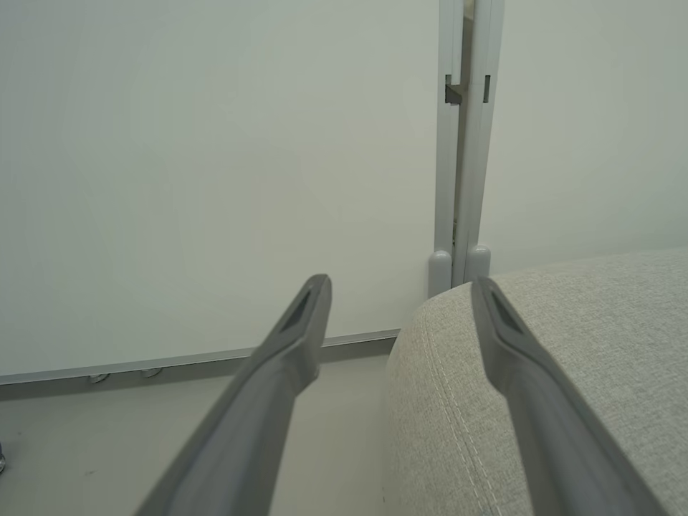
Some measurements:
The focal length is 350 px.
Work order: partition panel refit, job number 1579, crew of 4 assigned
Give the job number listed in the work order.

1579

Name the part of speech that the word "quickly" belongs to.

Adverb

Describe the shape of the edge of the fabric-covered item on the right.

Its edge is rounded and curves smoothly downward.

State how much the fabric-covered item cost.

I can't tell its price from a photo.

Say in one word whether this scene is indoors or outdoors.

Indoors

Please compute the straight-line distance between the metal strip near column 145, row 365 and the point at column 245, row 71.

Measured in 3D, the distance from the metal strip near column 145, row 365 to the point at column 245, row 71 is 53.6 centimetres.

